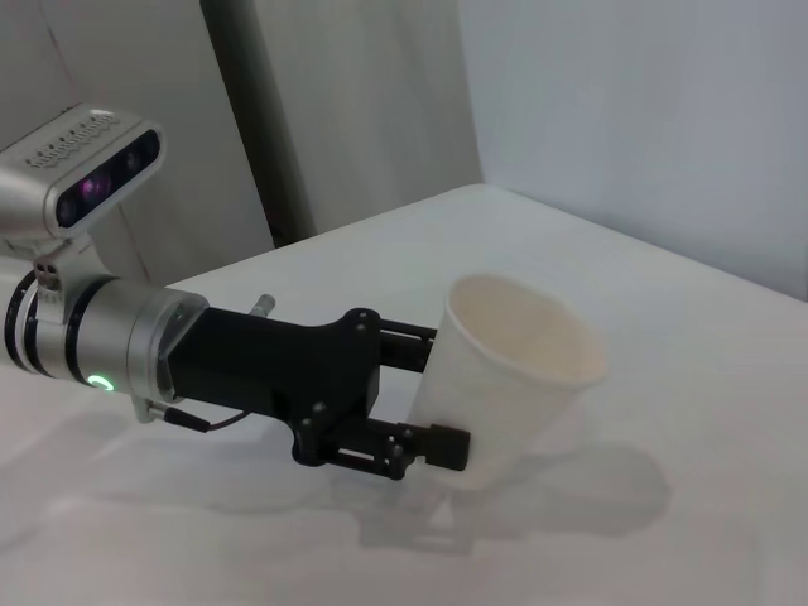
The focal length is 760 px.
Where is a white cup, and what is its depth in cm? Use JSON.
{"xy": [509, 394], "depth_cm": 32.3}
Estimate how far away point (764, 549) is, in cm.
33.7
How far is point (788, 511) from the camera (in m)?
0.354
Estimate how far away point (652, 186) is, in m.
0.605
